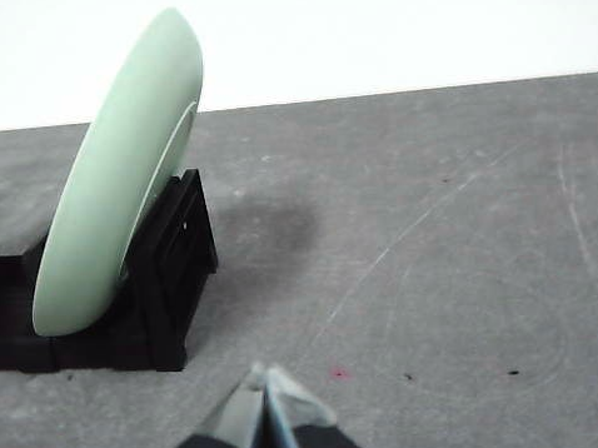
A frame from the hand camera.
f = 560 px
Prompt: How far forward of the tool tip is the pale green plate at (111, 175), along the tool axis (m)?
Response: 0.127 metres

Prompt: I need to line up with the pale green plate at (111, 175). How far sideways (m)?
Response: left 0.066 metres

